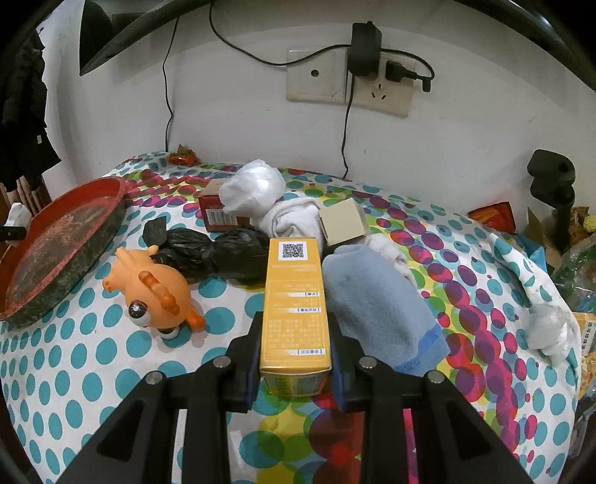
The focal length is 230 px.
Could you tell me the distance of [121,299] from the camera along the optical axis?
0.532 feet

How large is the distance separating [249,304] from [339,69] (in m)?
0.295

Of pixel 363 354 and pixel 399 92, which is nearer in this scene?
pixel 363 354

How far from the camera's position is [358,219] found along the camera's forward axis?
157mm

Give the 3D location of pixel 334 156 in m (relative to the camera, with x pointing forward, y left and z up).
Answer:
(0.311, -0.060, 0.149)

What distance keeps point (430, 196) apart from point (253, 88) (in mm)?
312

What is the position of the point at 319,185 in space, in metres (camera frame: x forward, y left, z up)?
(0.308, -0.035, 0.099)

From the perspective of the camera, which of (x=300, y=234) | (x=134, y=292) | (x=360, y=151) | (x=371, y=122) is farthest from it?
(x=360, y=151)

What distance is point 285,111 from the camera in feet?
0.947

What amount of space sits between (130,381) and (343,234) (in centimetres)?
18.8

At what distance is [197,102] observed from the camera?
31.7cm

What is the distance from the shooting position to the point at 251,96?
28.7cm

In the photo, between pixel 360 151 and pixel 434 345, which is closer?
pixel 434 345

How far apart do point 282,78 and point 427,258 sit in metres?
0.301

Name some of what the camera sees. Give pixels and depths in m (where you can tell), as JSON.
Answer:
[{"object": "blue sock", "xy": [376, 305]}, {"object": "yellow box", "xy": [294, 309], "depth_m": 0.105}]

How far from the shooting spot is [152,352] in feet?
0.433

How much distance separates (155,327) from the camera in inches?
4.78

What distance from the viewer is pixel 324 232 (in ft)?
0.548
